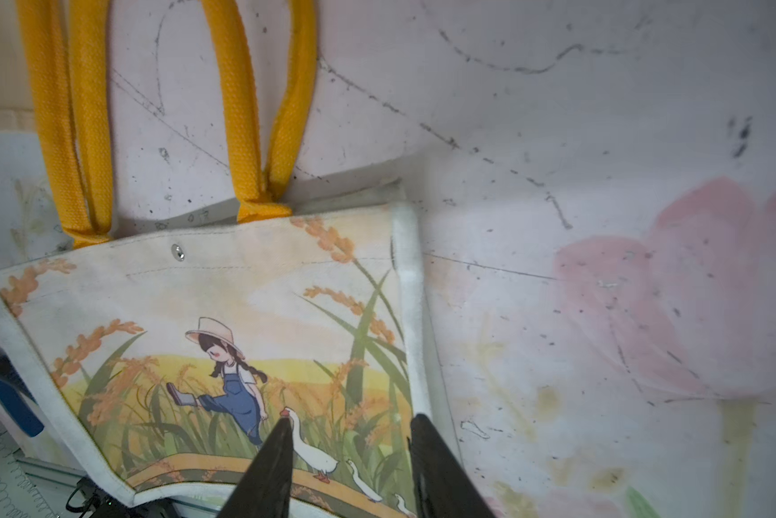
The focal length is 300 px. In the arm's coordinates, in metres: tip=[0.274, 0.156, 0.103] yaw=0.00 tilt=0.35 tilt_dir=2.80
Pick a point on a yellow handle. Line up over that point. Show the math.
Yellow handle: pixel (80, 185)
Going straight down, the gripper lands at: (396, 314)
Error right in the image: about -0.217 m
Error up in the image: about 0.056 m
Image right, in the arm's axes = (cos(yaw), sin(yaw)) = (cos(0.00), sin(0.00)) = (1.000, 0.000)
Image up, in the arm's axes = (-sin(yaw), cos(yaw)) = (0.000, 1.000)
Move = error right * image right + error up * image up = -0.217 * (1.000, 0.000) + 0.056 * (0.000, 1.000) = (-0.217, 0.056) m
New position = tip + move = (0.274, 0.156) + (-0.217, 0.056) = (0.057, 0.212) m
Length of the move = sqrt((-0.217)^2 + 0.056^2) = 0.224 m
Lined up before moving (within 0.02 m)? 0.224 >= 0.02, so no
